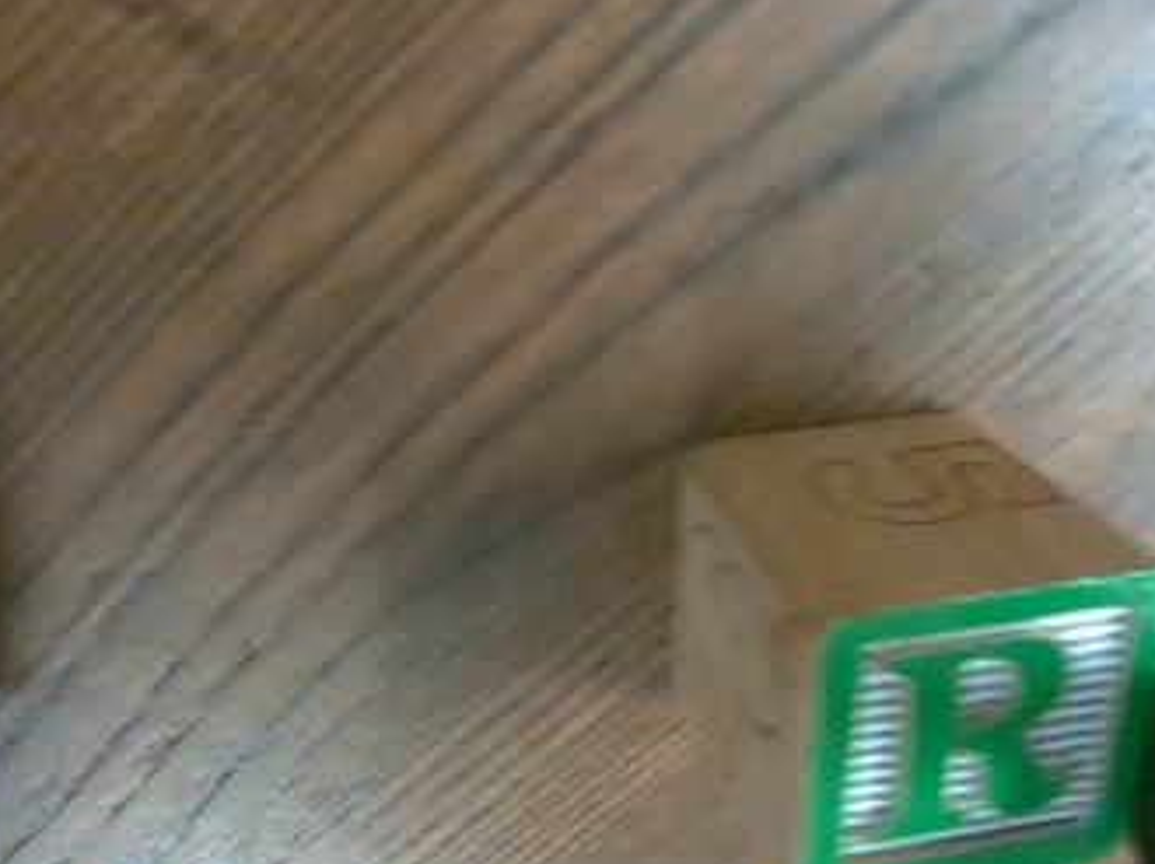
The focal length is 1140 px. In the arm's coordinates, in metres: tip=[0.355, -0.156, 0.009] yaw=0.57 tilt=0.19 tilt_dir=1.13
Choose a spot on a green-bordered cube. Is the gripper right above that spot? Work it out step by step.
Green-bordered cube: pixel (925, 617)
Where the gripper would land: (479, 640)
Gap right in the picture ~ 0.030 m
Gap up in the picture ~ 0.019 m
Picture right, in the arm's axes = (cos(yaw), sin(yaw)) = (cos(0.57), sin(0.57)) = (0.842, 0.540)
Picture up, in the arm's axes = (-sin(yaw), cos(yaw)) = (-0.540, 0.842)
Move = gap right * picture right + gap up * picture up = 0.030 * (0.842, 0.540) + 0.019 * (-0.540, 0.842) = (0.015, 0.032) m
Target = tip + move = (0.355, -0.156) + (0.015, 0.032) = (0.370, -0.124) m
Length of the move = sqrt(0.015**2 + 0.032**2) = 0.035 m
Lined up (within 0.02 m)? 0.035 >= 0.02, so no
